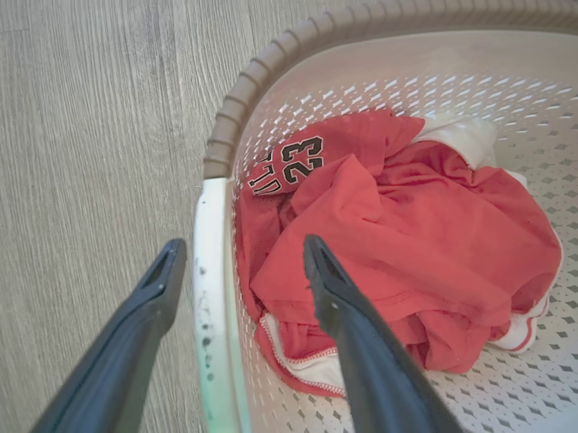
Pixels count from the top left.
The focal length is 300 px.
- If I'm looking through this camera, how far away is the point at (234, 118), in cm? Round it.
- approximately 11 cm
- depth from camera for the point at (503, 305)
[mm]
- approximately 213 mm
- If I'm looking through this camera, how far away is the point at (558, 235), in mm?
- approximately 252 mm
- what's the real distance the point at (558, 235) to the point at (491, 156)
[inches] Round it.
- approximately 3 in
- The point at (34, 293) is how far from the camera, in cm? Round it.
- approximately 22 cm
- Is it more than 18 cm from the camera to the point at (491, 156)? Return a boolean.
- true
